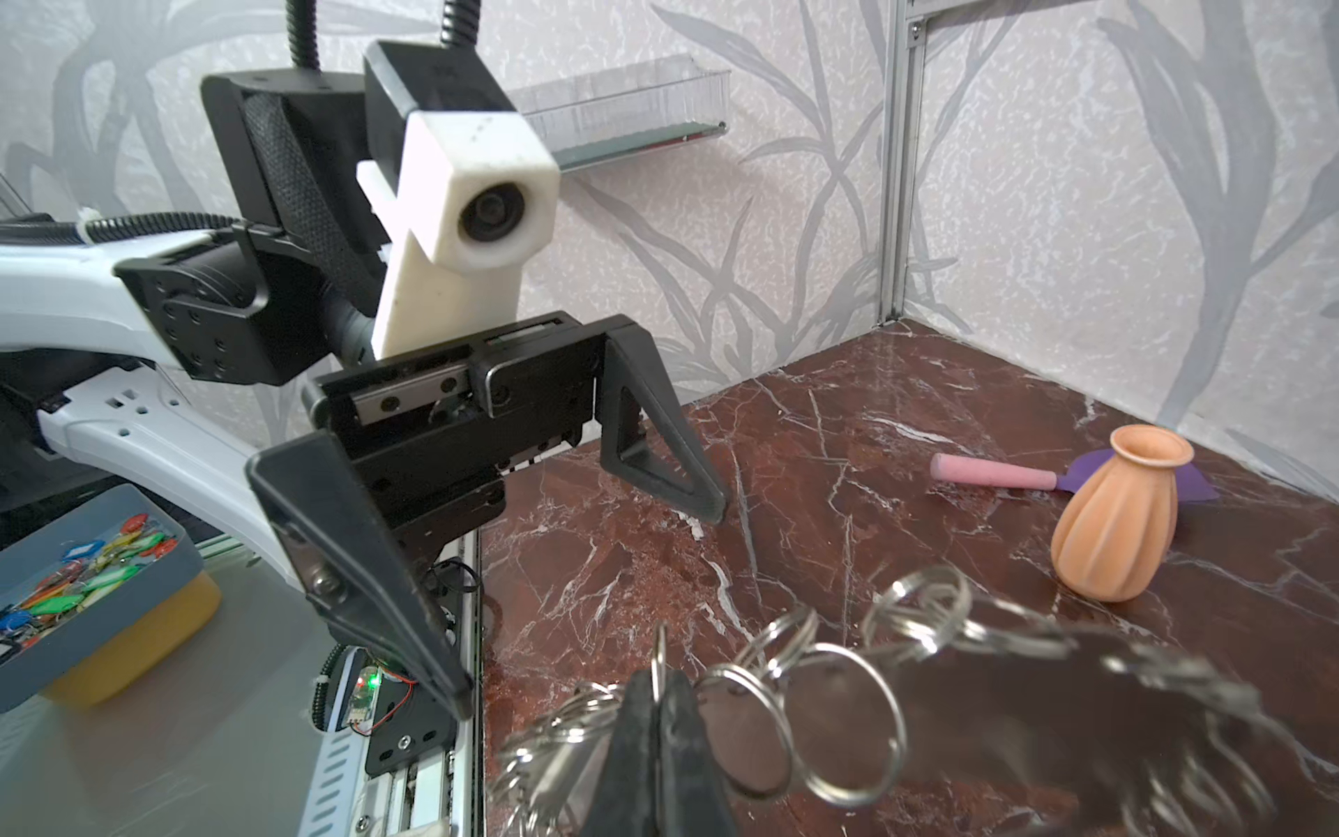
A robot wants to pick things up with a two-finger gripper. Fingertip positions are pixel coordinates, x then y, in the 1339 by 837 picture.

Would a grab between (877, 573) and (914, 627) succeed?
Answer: Yes

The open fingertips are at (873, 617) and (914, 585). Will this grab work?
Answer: No

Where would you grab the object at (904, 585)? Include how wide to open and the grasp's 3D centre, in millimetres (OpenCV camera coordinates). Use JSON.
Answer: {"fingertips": [[880, 563], [917, 628]], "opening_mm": 62, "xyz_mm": [207, 136, 398]}

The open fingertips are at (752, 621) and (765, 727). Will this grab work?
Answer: Yes

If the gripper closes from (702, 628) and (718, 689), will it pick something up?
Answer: No

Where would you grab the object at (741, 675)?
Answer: [[766, 621], [781, 664]]

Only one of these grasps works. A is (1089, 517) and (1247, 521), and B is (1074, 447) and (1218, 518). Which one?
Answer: B

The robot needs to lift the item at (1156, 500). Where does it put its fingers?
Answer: [[1072, 490], [1214, 488]]

